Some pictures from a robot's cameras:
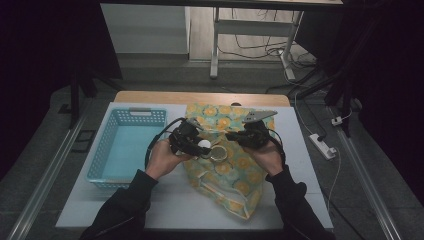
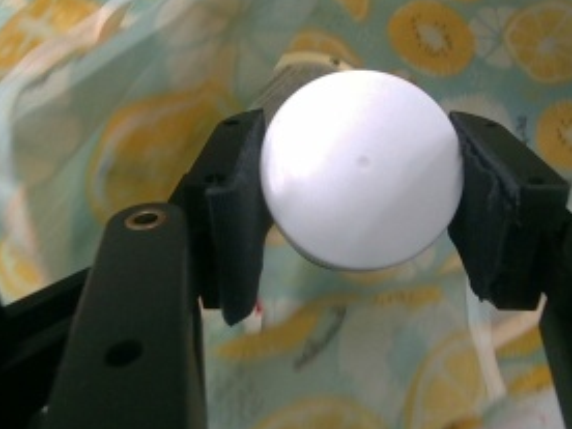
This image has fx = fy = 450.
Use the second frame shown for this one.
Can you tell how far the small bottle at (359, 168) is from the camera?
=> About 0.081 meters
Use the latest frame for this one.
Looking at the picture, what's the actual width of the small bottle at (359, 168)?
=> About 0.037 meters
